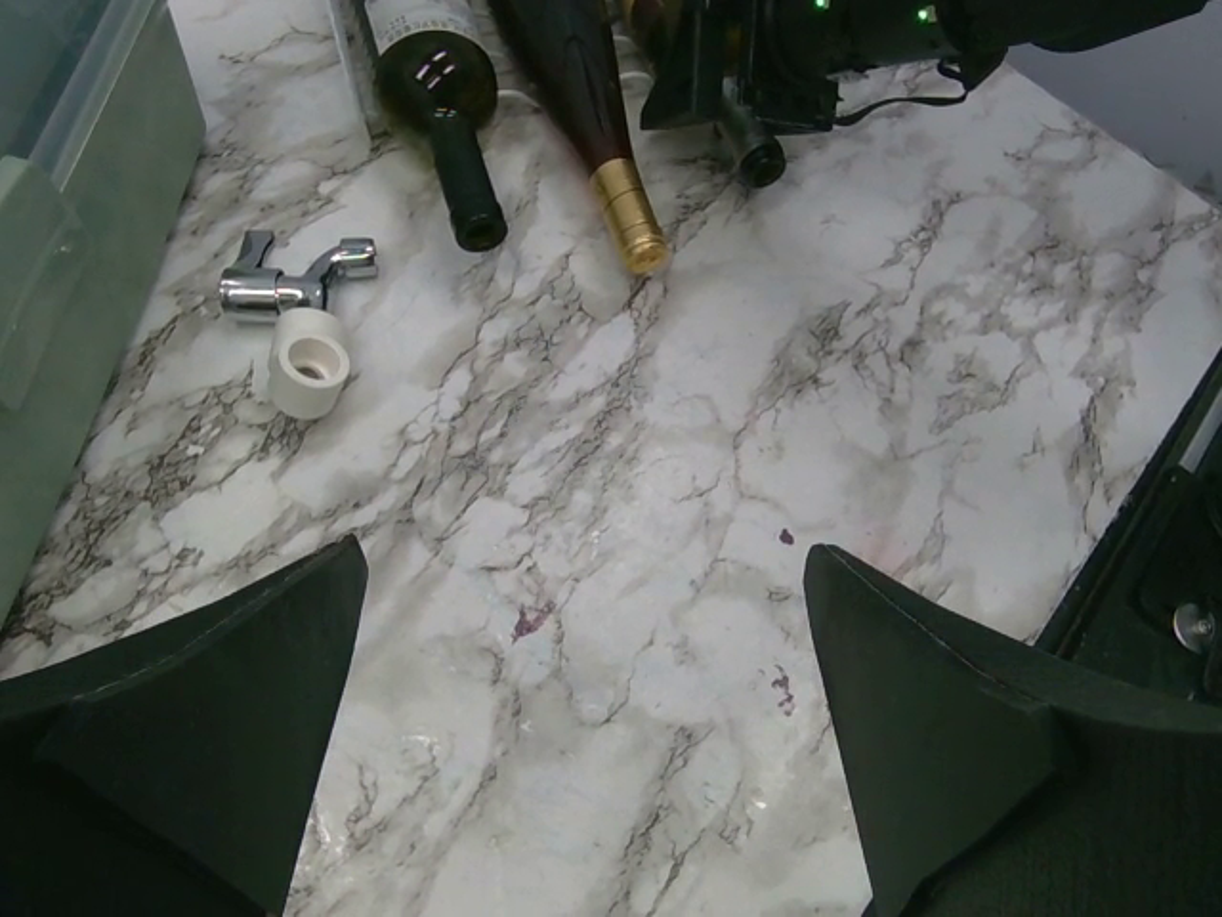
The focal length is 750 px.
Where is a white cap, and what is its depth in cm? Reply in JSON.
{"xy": [312, 367], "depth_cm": 37.5}
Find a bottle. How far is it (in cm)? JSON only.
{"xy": [434, 75], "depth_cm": 42.2}
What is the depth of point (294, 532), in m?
0.382
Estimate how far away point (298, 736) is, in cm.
11.9
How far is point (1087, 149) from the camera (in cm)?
57.3
